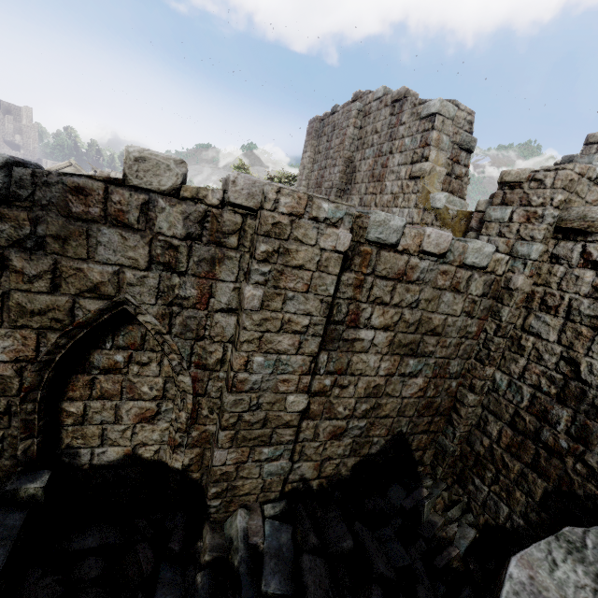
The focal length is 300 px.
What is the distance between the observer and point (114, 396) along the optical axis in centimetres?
449

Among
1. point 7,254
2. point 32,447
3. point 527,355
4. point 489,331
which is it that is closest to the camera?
point 7,254

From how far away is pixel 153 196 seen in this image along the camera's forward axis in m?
3.66

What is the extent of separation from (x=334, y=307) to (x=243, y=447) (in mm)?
2687

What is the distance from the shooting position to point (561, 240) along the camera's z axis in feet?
18.6

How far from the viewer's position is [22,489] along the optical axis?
12.6ft

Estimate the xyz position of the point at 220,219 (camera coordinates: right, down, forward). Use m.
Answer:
(-1.04, -1.07, 3.99)

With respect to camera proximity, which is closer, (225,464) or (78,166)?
(225,464)

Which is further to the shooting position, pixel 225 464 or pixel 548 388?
pixel 548 388

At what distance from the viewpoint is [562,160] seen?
46.1 ft

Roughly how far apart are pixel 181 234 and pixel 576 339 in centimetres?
672

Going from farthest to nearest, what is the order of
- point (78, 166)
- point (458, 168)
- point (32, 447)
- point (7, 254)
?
point (78, 166) → point (458, 168) → point (32, 447) → point (7, 254)

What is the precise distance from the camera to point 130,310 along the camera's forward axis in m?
3.98

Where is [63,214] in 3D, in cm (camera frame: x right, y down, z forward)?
(-269, -97, 341)

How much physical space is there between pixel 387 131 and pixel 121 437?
40.8 feet

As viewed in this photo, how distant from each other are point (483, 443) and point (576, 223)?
4741 mm

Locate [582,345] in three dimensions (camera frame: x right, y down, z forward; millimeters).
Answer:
(4894, 798, 5160)

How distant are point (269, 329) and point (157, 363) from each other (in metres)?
1.83

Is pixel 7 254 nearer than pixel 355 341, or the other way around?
pixel 7 254

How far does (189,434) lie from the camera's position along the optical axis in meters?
4.79

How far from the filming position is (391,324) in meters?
5.54

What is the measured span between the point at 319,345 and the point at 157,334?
7.79 ft

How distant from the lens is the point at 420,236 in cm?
517
